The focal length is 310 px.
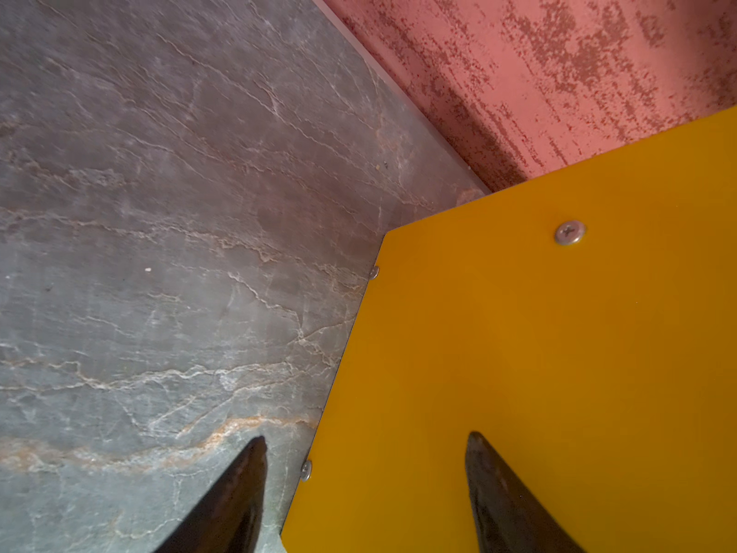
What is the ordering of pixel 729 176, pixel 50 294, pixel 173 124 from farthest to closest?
pixel 173 124 → pixel 50 294 → pixel 729 176

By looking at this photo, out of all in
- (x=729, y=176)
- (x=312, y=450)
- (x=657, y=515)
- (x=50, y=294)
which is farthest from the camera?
(x=312, y=450)

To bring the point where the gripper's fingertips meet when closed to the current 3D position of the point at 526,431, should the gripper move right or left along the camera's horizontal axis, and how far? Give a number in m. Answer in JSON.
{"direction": "right", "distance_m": 0.056}

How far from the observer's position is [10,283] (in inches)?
5.17

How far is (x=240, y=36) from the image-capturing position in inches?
7.82

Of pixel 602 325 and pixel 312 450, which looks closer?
pixel 602 325

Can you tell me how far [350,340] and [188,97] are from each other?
171 mm

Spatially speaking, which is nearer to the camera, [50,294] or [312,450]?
[50,294]

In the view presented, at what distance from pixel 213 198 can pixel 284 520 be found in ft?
0.596

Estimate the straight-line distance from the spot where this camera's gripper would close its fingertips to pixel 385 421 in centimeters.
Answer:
7.0

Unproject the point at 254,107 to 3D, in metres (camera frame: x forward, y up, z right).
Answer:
(0.199, 0.102, -0.074)

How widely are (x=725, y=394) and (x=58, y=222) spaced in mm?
245

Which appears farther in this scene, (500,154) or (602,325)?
(500,154)

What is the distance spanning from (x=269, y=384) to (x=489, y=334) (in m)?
0.128

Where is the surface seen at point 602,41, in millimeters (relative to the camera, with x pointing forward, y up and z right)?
(214, 151, 161)

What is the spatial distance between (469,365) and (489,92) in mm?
239

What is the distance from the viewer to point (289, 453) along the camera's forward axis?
190 mm

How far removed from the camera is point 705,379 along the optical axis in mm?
81

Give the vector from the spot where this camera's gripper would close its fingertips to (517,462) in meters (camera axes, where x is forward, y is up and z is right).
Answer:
(0.011, -0.008, 0.051)

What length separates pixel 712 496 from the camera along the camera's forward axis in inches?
2.81

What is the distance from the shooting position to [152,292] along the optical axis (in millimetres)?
159

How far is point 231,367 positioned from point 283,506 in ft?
0.275

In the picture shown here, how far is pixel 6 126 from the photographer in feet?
0.443

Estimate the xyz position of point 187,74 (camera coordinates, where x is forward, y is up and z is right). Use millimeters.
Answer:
(179, 109, -105)

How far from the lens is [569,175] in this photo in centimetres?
14.4

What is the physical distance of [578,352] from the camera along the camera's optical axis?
0.350 feet

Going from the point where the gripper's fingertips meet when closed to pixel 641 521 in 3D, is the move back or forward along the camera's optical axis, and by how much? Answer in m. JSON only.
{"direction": "back", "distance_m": 0.017}
